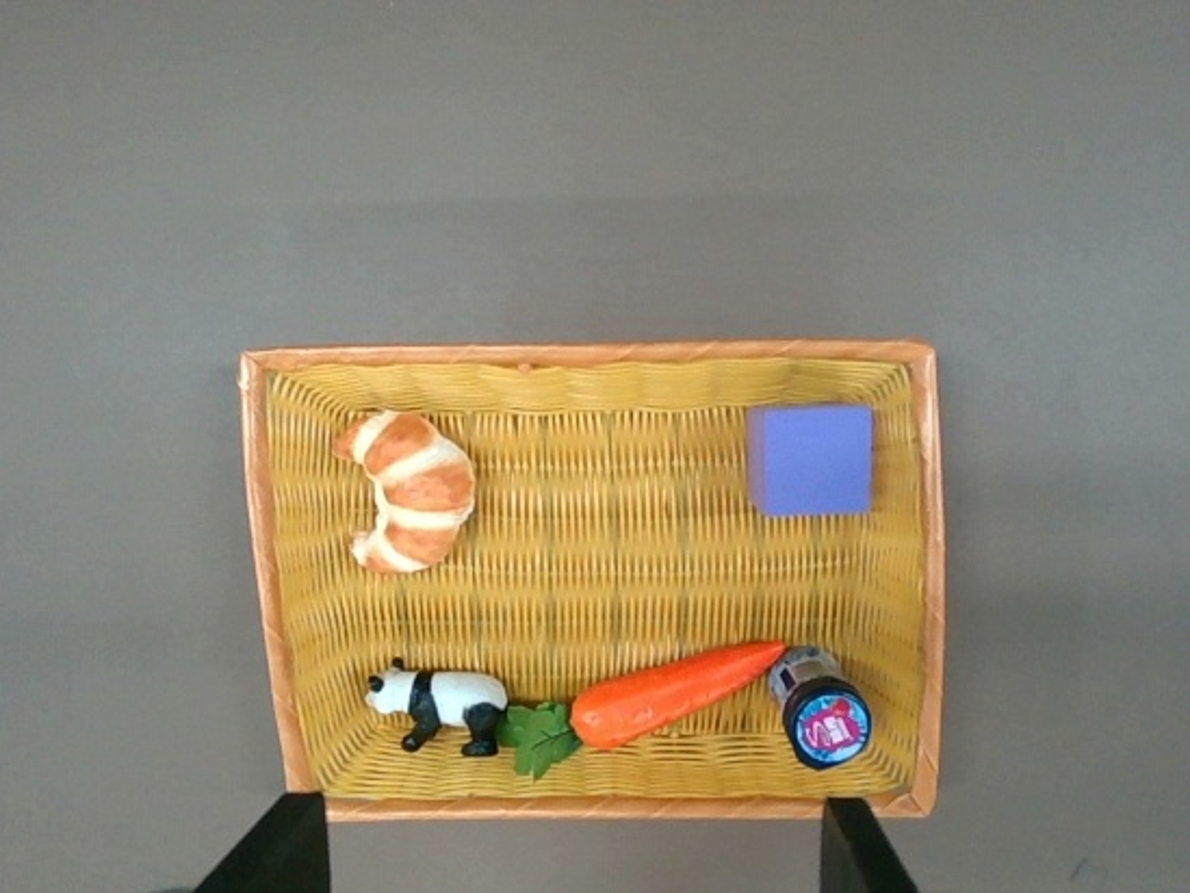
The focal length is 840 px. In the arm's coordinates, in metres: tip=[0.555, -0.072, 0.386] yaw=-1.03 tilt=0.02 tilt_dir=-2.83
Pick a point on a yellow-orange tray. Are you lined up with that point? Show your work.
Yellow-orange tray: pixel (265, 564)
Spot straight below the gripper: (614, 561)
Gap right in the picture ≈ -0.201 m
Gap up in the picture ≈ 0.011 m
Picture right, in the arm's axes = (cos(yaw), sin(yaw)) = (cos(-1.03), sin(-1.03)) = (0.515, -0.857)
Picture up, in the arm's axes = (-sin(yaw), cos(yaw)) = (0.857, 0.515)
Move = gap right * picture right + gap up * picture up = -0.201 * (0.515, -0.857) + 0.011 * (0.857, 0.515) = (-0.094, 0.178) m
Target = tip + move = (0.555, -0.072) + (-0.094, 0.178) = (0.461, 0.106) m
Length of the move = sqrt((-0.094)^2 + 0.178^2) = 0.201 m
Lined up (within 0.02 m)? 0.201 >= 0.02, so no
